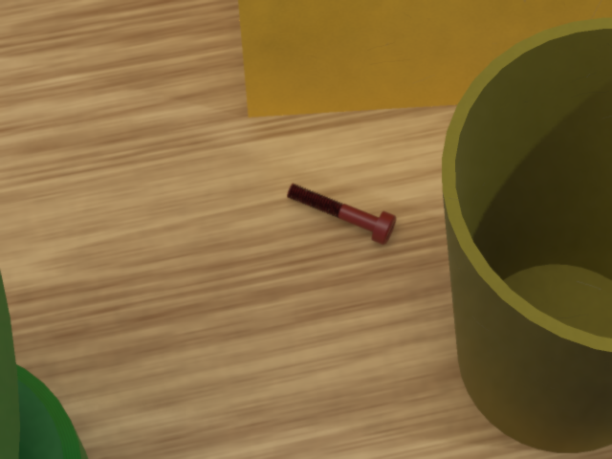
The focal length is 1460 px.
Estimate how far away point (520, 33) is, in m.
0.418
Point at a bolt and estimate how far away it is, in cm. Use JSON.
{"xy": [346, 212], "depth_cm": 42.8}
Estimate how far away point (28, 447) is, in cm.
36.8
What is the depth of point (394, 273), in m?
0.427
